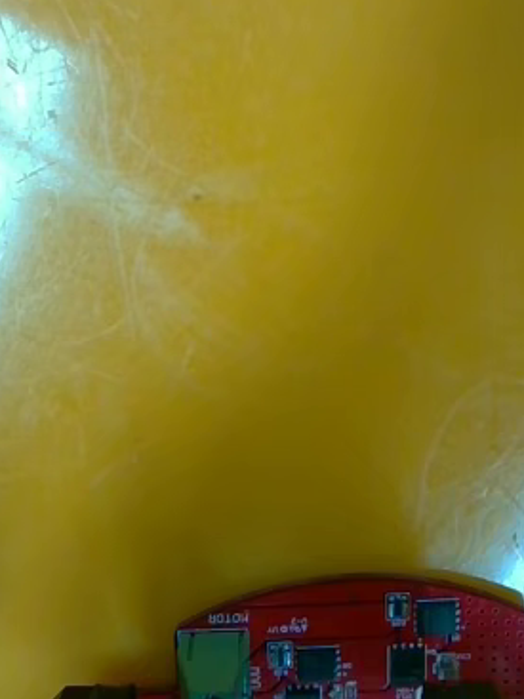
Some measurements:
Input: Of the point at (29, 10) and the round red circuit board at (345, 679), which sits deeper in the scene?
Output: The round red circuit board at (345, 679)
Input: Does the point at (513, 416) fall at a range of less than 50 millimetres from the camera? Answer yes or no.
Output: No
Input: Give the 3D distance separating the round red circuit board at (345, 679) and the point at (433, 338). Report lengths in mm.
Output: 54 millimetres
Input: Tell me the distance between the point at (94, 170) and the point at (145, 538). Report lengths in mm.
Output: 52 millimetres
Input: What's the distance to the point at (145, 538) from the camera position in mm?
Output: 109 millimetres
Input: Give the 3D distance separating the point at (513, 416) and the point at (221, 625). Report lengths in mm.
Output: 53 millimetres
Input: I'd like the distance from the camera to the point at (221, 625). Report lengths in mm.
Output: 111 millimetres
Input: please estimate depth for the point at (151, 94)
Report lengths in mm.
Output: 89 millimetres
